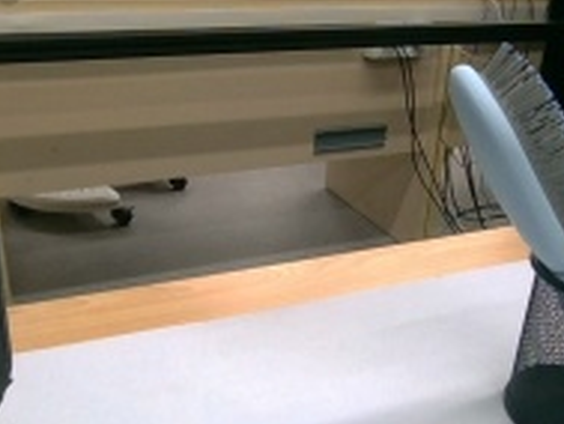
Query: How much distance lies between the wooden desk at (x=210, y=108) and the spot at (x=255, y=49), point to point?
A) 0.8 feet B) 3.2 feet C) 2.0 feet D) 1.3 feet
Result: D
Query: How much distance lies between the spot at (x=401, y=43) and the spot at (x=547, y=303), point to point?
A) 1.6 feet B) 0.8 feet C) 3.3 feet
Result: C
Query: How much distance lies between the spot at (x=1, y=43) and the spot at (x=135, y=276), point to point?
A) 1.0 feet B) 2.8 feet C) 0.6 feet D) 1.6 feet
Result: B
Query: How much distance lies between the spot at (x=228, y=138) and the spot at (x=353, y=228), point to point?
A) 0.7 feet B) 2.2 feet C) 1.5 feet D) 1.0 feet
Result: B
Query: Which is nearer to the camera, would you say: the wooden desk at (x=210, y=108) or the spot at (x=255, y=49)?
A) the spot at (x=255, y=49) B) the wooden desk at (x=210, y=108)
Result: A
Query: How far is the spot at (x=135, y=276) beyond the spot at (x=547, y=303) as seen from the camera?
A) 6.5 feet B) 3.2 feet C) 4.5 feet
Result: C
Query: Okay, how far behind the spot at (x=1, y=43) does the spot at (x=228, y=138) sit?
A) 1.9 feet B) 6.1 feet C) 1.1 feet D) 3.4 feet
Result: A
